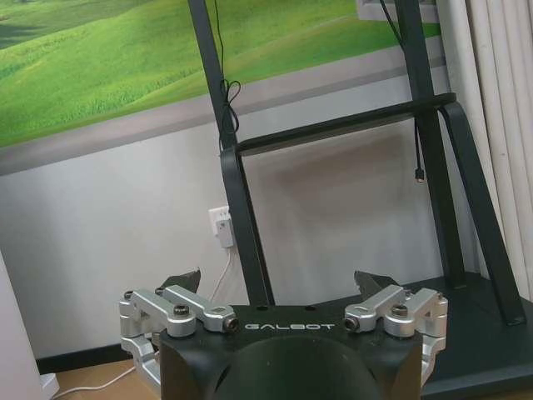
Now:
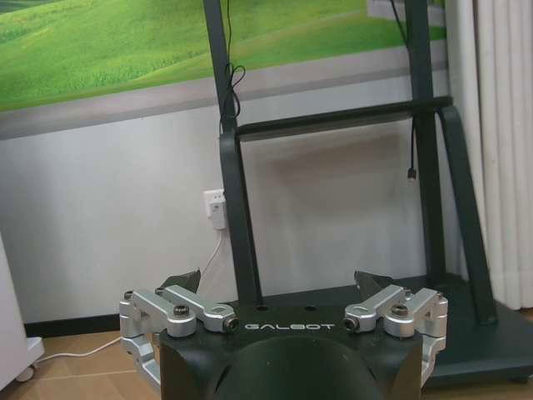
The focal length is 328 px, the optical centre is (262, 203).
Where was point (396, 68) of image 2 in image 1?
[393, 69]
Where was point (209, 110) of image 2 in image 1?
[208, 127]
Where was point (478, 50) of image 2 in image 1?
[475, 43]
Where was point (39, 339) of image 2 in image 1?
[53, 375]
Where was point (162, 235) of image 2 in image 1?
[170, 257]
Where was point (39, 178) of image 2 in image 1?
[42, 210]
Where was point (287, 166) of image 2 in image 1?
[291, 176]
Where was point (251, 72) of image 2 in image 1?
[247, 85]
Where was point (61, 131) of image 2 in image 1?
[61, 161]
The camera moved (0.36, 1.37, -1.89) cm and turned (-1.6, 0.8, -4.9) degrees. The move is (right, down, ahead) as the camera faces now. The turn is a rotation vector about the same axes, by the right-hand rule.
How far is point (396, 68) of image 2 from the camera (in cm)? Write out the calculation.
Same point in image 1: (393, 69)
Lens distortion: small
Without the rotation = (393, 69) rotated by (1.6, -0.8, 4.9) degrees = (401, 71)
Disparity in x = 401 - 396 = 5 px, too small to triangulate
Depth ~ 96.1 cm
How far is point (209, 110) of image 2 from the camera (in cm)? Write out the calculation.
Same point in image 1: (208, 127)
Lens distortion: small
Without the rotation = (208, 127) rotated by (1.6, -0.8, 4.9) degrees = (210, 113)
Disparity in y = 113 - 110 = 3 px, too small to triangulate
Depth ~ 100.6 cm
